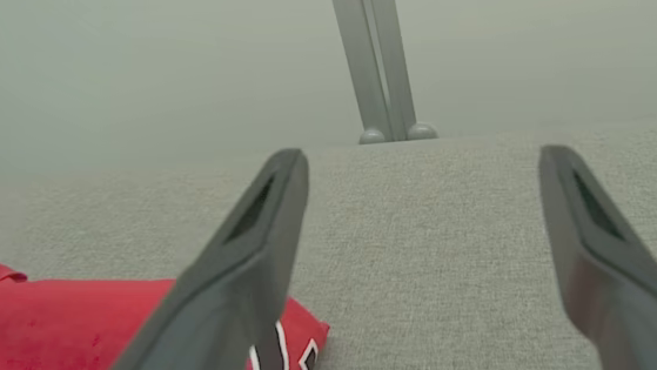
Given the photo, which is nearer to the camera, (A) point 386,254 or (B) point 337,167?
(A) point 386,254

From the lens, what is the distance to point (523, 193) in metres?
0.362

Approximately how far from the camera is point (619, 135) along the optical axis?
0.402m

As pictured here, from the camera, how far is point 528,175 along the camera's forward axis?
381 millimetres

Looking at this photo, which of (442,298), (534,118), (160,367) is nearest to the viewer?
(160,367)

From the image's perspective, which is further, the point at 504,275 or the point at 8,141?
the point at 8,141

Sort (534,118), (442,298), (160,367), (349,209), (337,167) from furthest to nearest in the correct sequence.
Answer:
(534,118) → (337,167) → (349,209) → (442,298) → (160,367)

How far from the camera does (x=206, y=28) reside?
2.590 feet

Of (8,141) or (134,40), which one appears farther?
(8,141)

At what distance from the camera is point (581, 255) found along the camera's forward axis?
8.1 centimetres

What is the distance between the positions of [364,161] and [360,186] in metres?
0.044

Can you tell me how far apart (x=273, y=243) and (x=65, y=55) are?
88.7cm

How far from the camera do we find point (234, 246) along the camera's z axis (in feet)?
0.294

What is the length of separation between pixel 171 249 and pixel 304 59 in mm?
436

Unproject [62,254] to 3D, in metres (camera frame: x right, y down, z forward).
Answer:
(-0.184, 0.047, 0.437)

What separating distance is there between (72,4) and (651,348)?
0.892m

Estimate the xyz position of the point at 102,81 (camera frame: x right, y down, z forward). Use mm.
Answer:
(-328, -153, 880)

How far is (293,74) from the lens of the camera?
31.27 inches

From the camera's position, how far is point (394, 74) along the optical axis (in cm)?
75.8

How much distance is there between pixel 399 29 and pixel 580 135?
357 mm

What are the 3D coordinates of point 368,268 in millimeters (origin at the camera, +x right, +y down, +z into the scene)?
(23, 46, 333)

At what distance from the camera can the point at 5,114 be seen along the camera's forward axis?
96.1 cm

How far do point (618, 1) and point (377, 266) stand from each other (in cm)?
50.0
